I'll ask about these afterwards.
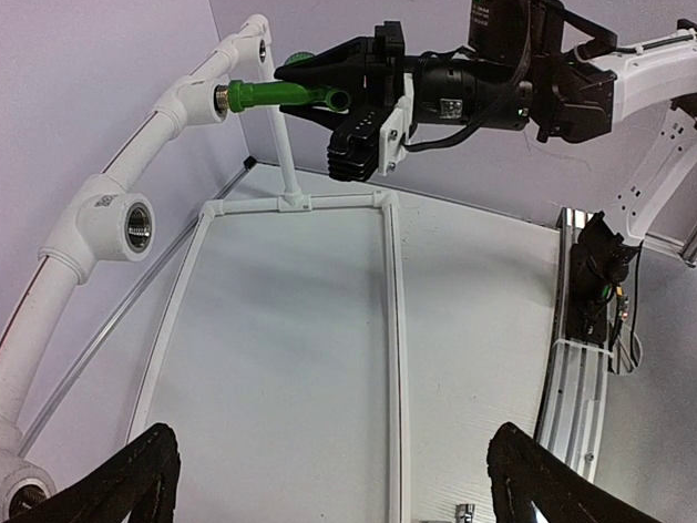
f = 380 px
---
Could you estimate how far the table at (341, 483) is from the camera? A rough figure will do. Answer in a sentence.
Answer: The depth of the table at (341, 483) is 42 cm.
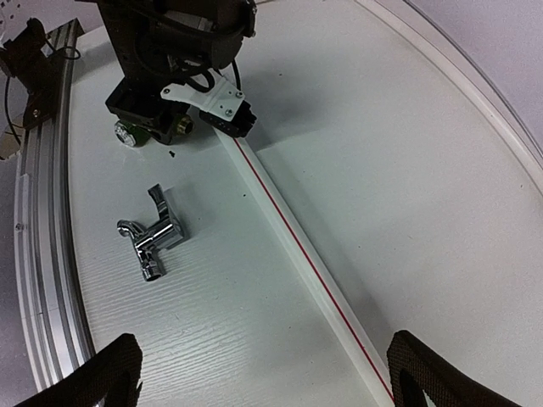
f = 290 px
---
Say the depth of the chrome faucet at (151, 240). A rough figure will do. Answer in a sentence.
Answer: The range from the camera to the chrome faucet at (151, 240) is 29 cm.
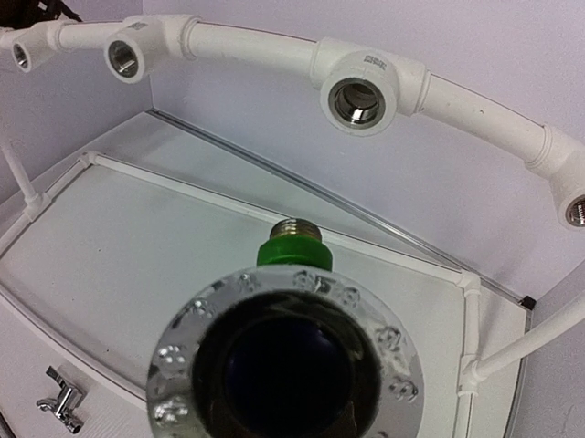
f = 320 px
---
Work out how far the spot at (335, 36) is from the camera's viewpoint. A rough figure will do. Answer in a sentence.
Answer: From the lens, the spot at (335, 36) is about 47 cm away.
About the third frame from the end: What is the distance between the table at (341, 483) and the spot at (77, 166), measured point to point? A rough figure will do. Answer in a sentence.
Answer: The Euclidean distance from the table at (341, 483) to the spot at (77, 166) measures 62 cm.
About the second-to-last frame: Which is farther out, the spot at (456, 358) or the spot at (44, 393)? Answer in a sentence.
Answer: Of the spot at (456, 358) and the spot at (44, 393), the one with the larger depth is the spot at (456, 358).
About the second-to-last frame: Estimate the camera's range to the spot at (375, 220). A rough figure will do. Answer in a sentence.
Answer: The camera is separated from the spot at (375, 220) by 31 cm.
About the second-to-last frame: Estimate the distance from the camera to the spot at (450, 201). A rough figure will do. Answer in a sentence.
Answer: The camera is separated from the spot at (450, 201) by 31 cm.
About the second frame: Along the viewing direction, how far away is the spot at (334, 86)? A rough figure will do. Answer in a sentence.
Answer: The distance between the camera and the spot at (334, 86) comes out to 38 cm.
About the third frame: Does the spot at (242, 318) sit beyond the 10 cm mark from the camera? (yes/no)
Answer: no
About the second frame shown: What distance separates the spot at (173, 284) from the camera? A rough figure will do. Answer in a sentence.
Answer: The spot at (173, 284) lies at roughly 29 cm from the camera.
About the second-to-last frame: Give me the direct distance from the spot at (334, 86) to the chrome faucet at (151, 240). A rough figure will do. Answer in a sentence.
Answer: The actual distance between the spot at (334, 86) and the chrome faucet at (151, 240) is close to 31 cm.
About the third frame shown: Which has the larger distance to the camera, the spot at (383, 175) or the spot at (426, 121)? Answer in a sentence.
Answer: Measured from the camera, the farther of the spot at (383, 175) and the spot at (426, 121) is the spot at (383, 175).
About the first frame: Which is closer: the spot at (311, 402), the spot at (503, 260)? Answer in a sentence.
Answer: Looking at the spot at (311, 402) and the spot at (503, 260), what sits nearer the lens is the spot at (311, 402).
